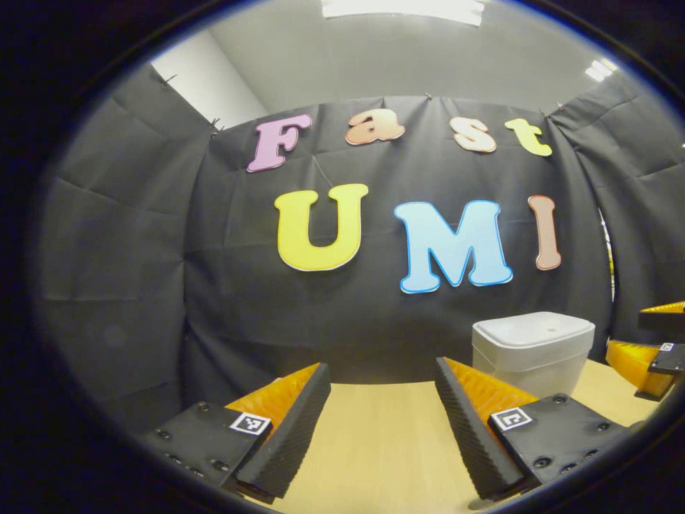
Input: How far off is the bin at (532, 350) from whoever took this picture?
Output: 24.7 cm.
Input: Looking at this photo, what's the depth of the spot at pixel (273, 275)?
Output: 83.6 cm.
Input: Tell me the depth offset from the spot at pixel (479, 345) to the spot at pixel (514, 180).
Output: 35.0 cm.
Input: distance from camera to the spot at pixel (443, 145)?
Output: 82.5 cm.
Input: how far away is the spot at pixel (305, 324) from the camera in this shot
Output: 78.8 cm.
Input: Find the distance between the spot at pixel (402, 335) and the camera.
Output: 71.5 cm.
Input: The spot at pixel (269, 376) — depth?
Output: 80.6 cm.
